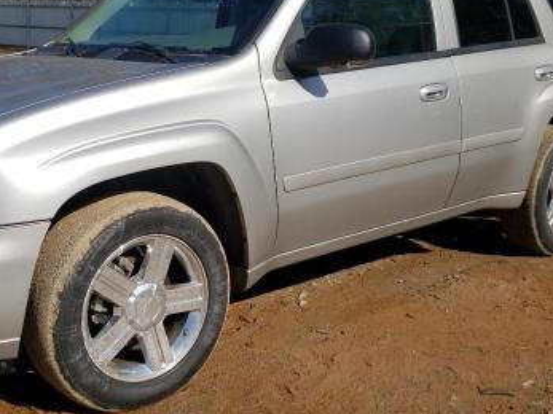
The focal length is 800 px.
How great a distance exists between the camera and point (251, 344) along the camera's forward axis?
3713mm

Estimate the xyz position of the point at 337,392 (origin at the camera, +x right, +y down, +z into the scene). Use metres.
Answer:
(0.24, 0.74, 3.32)

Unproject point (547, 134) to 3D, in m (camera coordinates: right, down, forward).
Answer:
(1.59, -0.43, 4.89)

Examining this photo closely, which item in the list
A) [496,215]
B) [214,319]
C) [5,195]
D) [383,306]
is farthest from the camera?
[496,215]

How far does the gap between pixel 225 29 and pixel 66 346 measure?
61.2 inches

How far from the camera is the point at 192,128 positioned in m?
3.09

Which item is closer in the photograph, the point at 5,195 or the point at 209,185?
the point at 5,195

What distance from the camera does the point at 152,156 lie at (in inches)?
117

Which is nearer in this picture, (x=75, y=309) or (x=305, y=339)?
(x=75, y=309)

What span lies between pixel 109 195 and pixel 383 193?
141cm

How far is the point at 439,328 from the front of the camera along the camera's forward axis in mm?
3981

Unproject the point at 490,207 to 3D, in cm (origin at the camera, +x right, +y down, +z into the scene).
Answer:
(119, 0, 465)

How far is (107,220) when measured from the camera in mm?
2841

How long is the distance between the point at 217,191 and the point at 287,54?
0.67m

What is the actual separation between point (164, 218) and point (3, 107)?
28.3 inches

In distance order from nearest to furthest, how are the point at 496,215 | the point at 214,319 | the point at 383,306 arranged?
the point at 214,319, the point at 383,306, the point at 496,215

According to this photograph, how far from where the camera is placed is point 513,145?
454cm

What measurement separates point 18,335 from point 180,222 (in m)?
0.73

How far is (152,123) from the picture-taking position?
9.81 feet

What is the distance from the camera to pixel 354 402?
10.6ft

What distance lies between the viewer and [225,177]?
324cm

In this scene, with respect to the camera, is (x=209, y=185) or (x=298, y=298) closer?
(x=209, y=185)

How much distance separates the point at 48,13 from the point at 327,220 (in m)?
30.3
